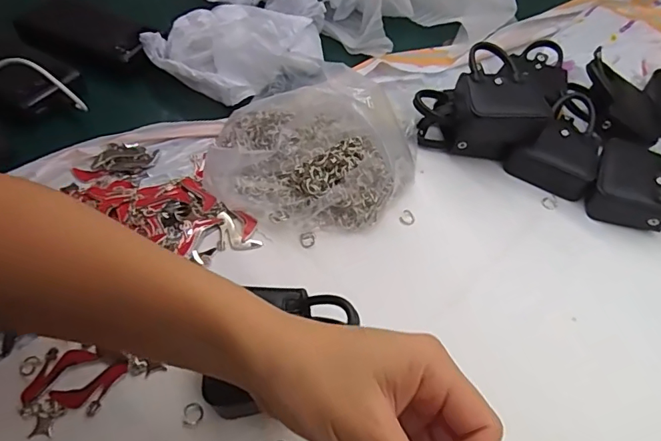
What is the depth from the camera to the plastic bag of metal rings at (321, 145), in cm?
43.9
